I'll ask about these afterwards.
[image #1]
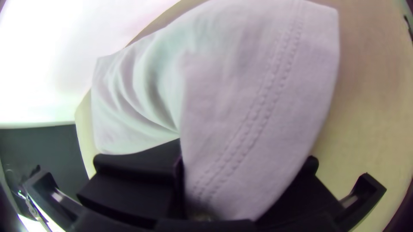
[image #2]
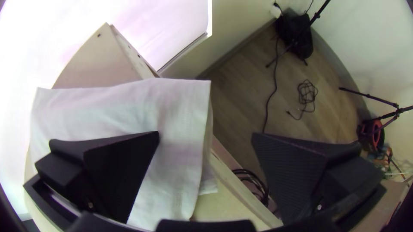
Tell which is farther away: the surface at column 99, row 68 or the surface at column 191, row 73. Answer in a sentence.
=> It's the surface at column 191, row 73.
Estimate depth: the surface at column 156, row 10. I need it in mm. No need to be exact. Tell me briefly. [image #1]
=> 169 mm, roughly.
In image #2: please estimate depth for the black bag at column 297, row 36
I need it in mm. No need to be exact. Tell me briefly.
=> Close to 814 mm.
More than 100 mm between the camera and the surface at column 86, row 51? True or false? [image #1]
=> True.
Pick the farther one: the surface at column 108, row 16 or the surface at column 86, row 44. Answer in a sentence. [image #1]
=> I'd go with the surface at column 86, row 44.
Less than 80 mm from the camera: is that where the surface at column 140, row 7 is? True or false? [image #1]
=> False.
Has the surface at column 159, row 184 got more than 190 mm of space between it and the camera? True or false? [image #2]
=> False.
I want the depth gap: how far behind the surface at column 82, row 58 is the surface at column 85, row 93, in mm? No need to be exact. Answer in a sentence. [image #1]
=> It's 159 mm farther away.
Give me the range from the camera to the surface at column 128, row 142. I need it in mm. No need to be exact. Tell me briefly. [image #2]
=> Roughly 69 mm.
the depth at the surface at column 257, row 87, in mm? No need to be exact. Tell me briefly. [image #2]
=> About 1041 mm.
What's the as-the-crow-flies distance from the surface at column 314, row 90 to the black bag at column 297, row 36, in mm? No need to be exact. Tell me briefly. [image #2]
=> Roughly 496 mm.
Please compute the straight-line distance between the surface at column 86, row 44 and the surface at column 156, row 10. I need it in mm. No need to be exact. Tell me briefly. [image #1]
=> ~161 mm
